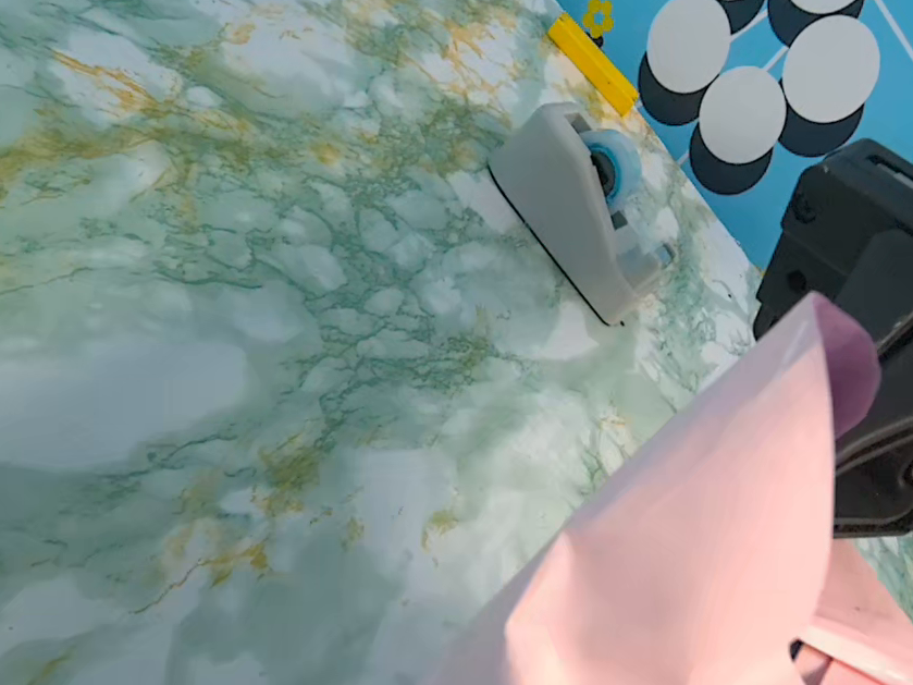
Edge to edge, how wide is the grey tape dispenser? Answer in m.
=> 0.069
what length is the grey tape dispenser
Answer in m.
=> 0.114
